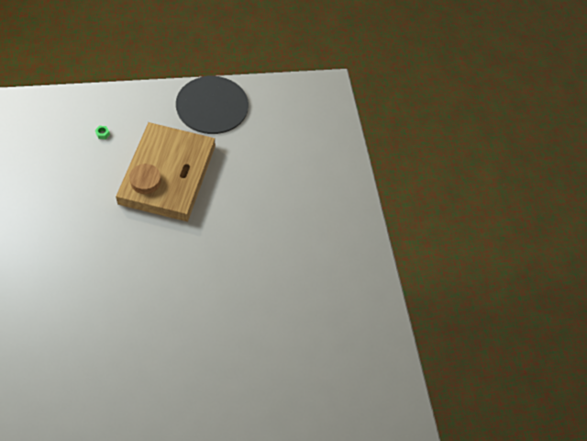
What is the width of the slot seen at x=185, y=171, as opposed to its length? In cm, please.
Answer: 0.9
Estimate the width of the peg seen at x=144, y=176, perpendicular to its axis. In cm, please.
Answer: 3.7
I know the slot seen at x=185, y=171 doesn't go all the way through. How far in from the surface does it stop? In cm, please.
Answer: 1.6
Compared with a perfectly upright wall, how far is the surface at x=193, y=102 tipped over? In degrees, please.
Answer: 90
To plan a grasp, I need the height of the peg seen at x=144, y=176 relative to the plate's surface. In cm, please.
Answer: 1.2
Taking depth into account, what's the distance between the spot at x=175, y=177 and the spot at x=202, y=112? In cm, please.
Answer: 12.1
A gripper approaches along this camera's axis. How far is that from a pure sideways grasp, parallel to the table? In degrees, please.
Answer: 59
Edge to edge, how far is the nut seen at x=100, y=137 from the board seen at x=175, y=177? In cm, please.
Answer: 4.6
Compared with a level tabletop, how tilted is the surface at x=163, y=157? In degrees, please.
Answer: 0
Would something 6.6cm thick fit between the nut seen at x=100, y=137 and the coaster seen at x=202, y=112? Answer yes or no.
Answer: yes
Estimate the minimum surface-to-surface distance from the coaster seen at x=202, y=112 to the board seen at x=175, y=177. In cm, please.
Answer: 1.6
